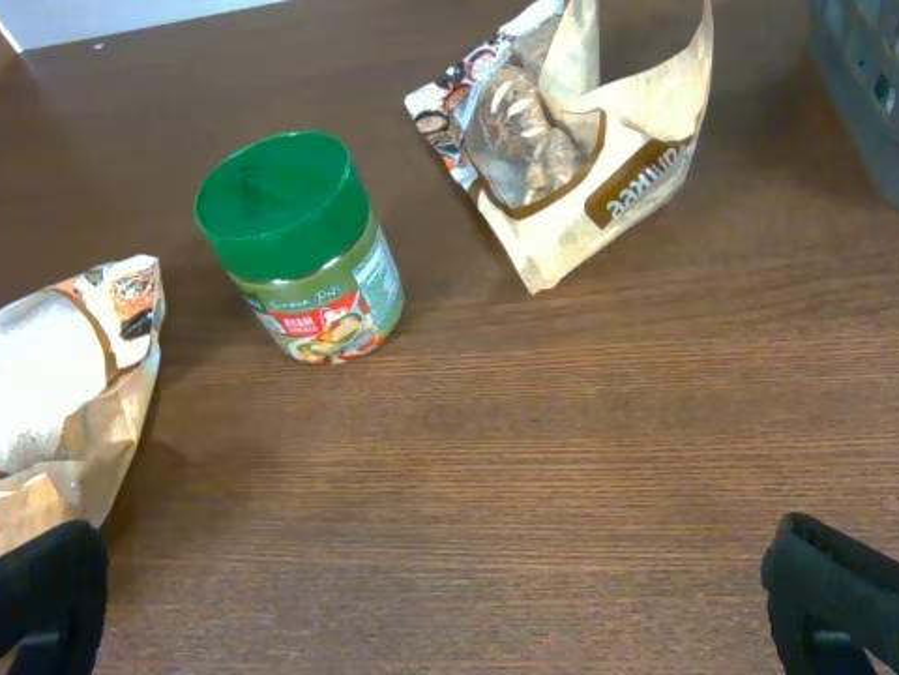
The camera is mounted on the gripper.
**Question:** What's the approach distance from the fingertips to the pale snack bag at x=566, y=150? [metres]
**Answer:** 0.234 metres

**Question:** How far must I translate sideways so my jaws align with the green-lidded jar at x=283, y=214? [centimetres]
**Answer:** 6.7 centimetres left

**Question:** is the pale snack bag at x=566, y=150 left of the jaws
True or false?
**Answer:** false

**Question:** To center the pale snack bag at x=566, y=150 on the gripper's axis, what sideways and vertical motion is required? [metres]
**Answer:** 0.051 metres right / 0.024 metres up

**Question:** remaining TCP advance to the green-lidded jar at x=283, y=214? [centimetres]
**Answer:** 15.5 centimetres

